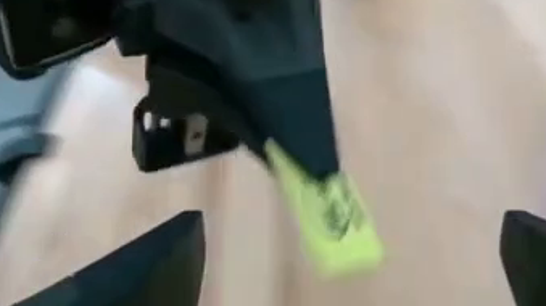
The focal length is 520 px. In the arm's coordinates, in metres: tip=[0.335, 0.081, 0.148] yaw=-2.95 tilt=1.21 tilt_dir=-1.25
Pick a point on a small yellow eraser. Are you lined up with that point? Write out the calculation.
Small yellow eraser: pixel (337, 227)
Going straight down, the gripper lands: below the picture
Offset right in the picture ≈ -0.010 m
Offset up in the picture ≈ 0.023 m
Picture right, in the arm's axes = (cos(yaw), sin(yaw)) = (cos(-2.95), sin(-2.95)) = (-0.982, -0.190)
Picture up, in the arm's axes = (-sin(yaw), cos(yaw)) = (0.190, -0.982)
Move = offset right * picture right + offset up * picture up = -0.010 * (-0.982, -0.190) + 0.023 * (0.190, -0.982) = (0.014, -0.021) m
New position = tip + move = (0.335, 0.081) + (0.014, -0.021) = (0.349, 0.060) m
Length of the move = sqrt(0.014^2 + (-0.021)^2) = 0.025 m
Lined up (within 0.02 m)? 0.025 >= 0.02, so no
